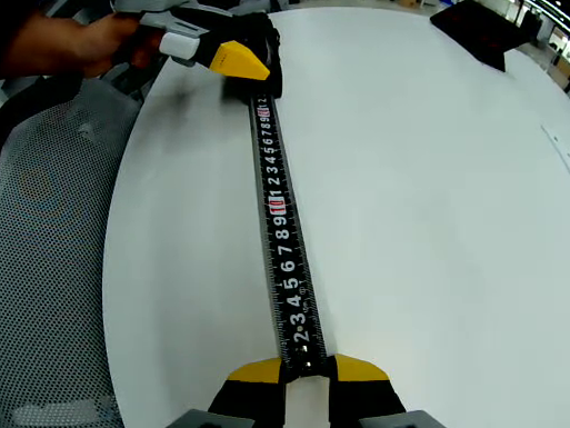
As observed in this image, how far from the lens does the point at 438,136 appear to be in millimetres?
169

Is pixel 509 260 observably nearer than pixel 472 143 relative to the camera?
Yes

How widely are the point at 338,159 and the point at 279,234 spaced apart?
79mm

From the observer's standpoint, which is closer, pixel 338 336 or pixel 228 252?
pixel 338 336

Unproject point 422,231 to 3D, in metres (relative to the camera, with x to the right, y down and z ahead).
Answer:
(0.091, 0.010, 0.136)

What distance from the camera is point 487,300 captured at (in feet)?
0.35

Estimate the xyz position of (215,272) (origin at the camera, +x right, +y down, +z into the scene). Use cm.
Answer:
(-4.7, 3.8, 14.8)

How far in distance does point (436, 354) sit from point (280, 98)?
250 millimetres

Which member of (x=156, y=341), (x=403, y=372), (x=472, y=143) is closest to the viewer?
(x=403, y=372)

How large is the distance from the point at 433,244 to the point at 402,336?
6.4cm

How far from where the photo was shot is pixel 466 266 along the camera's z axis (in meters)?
0.12

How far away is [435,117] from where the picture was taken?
7.05 inches

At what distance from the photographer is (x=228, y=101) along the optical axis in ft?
0.76

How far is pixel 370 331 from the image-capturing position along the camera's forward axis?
11.6 centimetres

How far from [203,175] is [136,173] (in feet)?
0.30

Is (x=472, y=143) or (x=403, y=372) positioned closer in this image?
(x=403, y=372)

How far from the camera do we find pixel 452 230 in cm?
13.2

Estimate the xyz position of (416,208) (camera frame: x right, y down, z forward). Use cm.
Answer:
(8.9, -0.6, 14.4)

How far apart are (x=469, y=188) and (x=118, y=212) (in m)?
0.31

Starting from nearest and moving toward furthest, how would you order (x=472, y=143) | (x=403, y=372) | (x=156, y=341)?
(x=403, y=372) → (x=156, y=341) → (x=472, y=143)

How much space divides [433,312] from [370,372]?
67 millimetres

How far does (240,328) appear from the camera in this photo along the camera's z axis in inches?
5.09

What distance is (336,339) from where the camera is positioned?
11.8 centimetres
